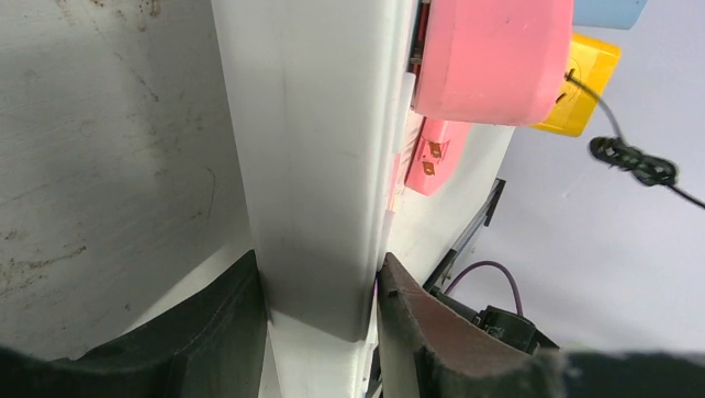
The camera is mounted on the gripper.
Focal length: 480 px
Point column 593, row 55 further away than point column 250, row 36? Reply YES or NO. YES
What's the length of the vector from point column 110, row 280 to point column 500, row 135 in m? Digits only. 0.516
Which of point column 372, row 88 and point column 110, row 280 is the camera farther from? point column 110, row 280
